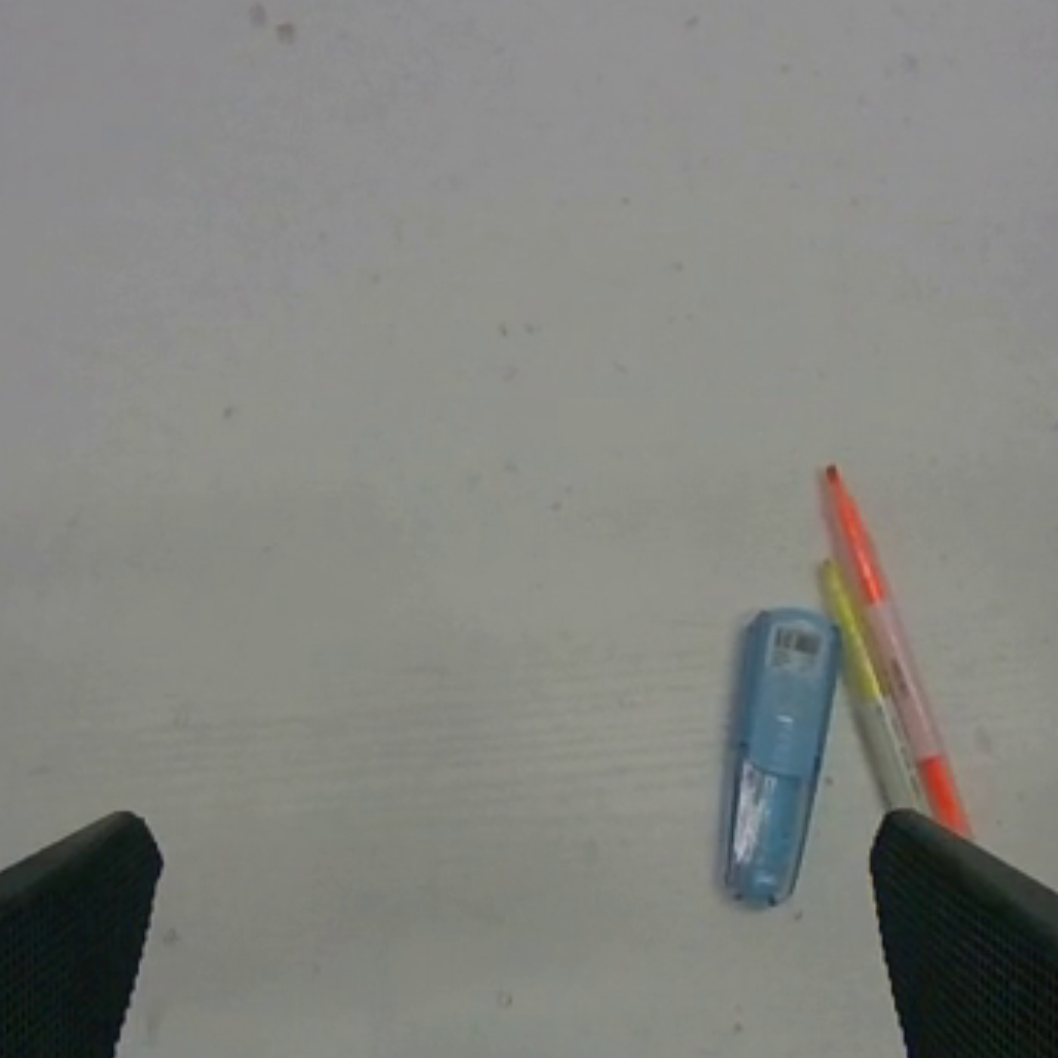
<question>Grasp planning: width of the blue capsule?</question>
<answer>approx. 2.5 centimetres</answer>
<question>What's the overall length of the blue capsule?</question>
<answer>approx. 8.5 centimetres</answer>
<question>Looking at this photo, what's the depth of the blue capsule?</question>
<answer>approx. 33.7 centimetres</answer>
